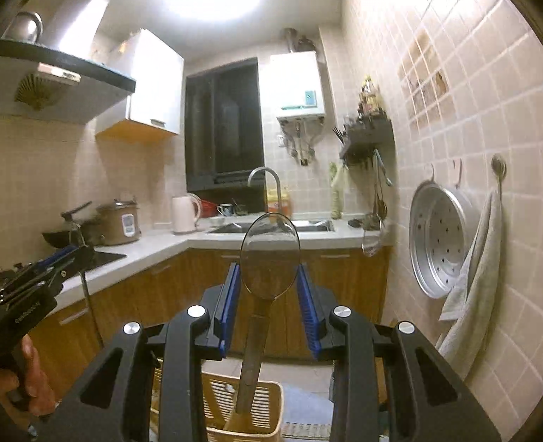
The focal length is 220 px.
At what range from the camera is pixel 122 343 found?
53mm

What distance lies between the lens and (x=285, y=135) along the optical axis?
1.495m

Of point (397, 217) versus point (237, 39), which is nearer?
point (397, 217)

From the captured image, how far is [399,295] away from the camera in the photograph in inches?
30.00

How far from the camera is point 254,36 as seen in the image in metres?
1.321

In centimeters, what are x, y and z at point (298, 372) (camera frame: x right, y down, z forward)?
(16.6, 93.3, 109.1)

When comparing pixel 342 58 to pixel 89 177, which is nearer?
pixel 89 177

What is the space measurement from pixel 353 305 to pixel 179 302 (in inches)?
35.89

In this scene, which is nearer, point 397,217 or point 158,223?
point 397,217

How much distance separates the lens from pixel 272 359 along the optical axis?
123.6cm

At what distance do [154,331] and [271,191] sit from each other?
1.506 metres

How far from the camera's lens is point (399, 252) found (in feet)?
2.575

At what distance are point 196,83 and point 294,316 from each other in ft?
6.678

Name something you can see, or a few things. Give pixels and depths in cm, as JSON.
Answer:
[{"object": "metal steamer tray", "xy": [442, 243], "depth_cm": 43.6}]

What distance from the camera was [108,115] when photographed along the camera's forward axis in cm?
91.6

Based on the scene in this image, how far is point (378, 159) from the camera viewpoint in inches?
30.74

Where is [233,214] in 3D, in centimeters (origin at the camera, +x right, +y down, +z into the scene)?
(-30.4, -4.7, 169.9)

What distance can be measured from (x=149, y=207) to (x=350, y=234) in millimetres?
1467
